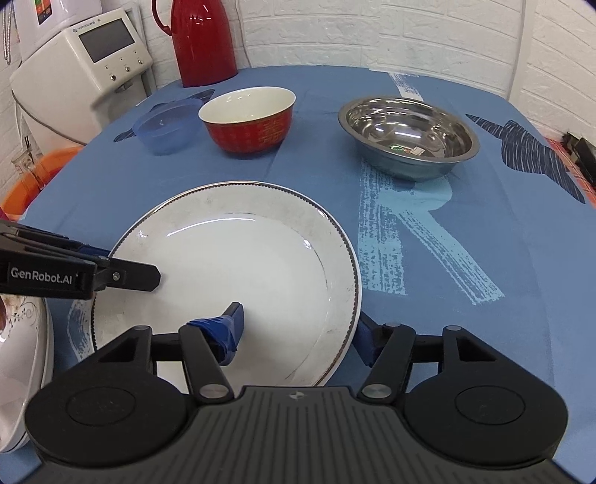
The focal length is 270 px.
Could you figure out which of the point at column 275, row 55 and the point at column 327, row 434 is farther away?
The point at column 275, row 55
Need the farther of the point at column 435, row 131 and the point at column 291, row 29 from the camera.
The point at column 291, row 29
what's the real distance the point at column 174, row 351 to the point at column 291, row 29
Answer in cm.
68.7 centimetres
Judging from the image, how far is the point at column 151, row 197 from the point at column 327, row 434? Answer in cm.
29.1 centimetres
